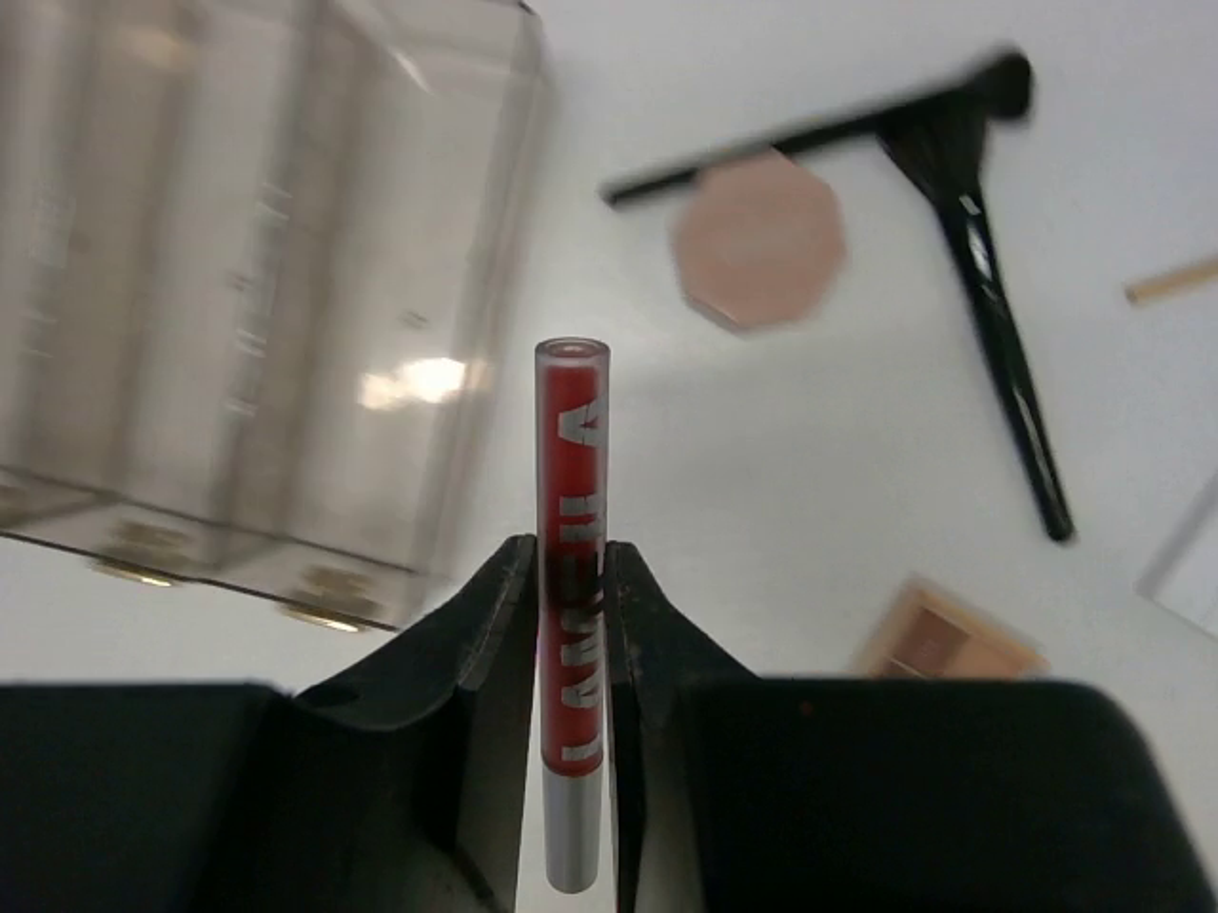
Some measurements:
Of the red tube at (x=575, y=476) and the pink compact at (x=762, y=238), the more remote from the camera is the pink compact.
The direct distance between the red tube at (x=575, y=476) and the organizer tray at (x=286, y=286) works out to 0.230 m.
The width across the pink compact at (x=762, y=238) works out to 0.060 m.
